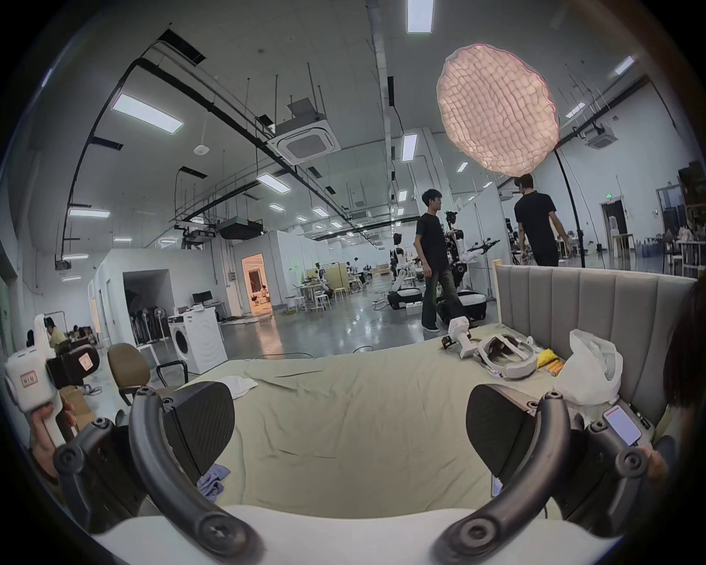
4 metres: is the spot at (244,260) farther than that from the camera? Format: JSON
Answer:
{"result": true}
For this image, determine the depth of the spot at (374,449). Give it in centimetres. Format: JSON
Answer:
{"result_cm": 45.6}
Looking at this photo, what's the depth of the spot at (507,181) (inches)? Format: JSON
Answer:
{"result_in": 269.9}
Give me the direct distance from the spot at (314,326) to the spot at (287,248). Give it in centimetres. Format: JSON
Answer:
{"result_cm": 440.7}
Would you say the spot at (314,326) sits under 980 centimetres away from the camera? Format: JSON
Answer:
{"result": true}
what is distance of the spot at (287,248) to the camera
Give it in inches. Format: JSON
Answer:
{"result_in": 301.1}
